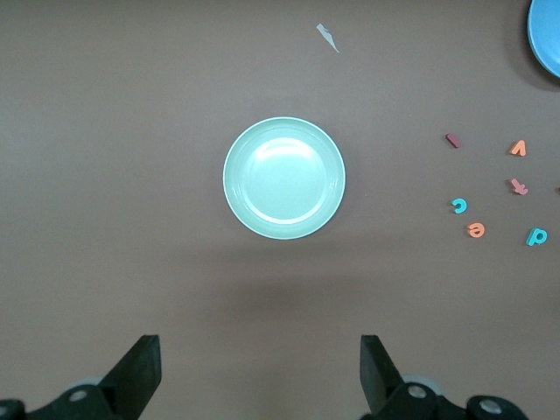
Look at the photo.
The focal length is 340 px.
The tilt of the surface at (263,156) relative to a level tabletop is 4°.
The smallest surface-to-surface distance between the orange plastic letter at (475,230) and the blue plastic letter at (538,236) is 0.072 m.
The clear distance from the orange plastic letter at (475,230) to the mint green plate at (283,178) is 0.222 m.
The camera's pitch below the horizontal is 83°.
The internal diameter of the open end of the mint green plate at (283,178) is 0.183 m.
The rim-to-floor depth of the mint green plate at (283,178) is 0.017 m.
